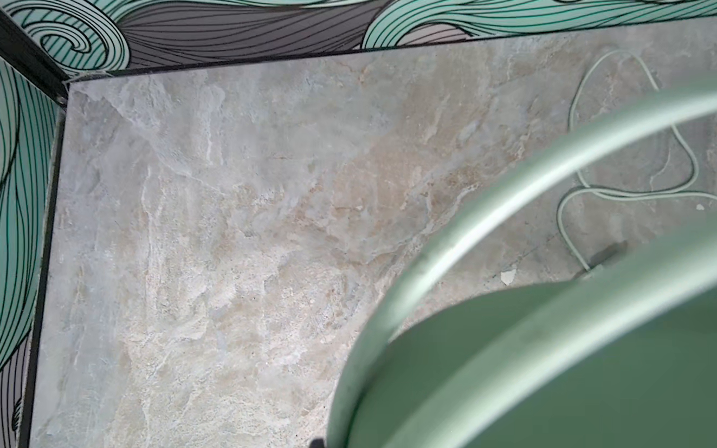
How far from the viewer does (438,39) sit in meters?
0.55

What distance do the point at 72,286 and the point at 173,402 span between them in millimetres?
188

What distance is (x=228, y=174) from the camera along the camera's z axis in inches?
18.46

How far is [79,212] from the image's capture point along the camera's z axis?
447 millimetres

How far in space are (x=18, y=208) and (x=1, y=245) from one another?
53 millimetres

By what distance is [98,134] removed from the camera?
1.577 feet

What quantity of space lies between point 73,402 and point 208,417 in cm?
15.7

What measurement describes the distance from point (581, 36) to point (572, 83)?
0.07m

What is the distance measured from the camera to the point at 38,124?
499 millimetres

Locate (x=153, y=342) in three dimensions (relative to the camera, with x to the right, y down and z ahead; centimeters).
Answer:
(-24.1, 13.0, 40.4)

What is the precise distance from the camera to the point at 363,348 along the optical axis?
0.08 meters

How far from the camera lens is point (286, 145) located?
48.2 centimetres

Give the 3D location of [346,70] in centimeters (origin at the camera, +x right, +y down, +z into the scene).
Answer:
(-1.9, -19.6, 51.7)

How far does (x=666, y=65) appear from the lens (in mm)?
528

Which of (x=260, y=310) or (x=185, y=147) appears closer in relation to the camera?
(x=260, y=310)

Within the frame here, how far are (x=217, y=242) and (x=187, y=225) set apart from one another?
4.6 cm

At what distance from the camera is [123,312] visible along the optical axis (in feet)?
1.36

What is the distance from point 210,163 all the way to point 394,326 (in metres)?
0.46

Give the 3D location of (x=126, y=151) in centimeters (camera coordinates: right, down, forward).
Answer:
(-31.2, -8.9, 47.4)

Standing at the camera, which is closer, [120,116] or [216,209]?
[216,209]

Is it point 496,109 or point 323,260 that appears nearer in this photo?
point 323,260
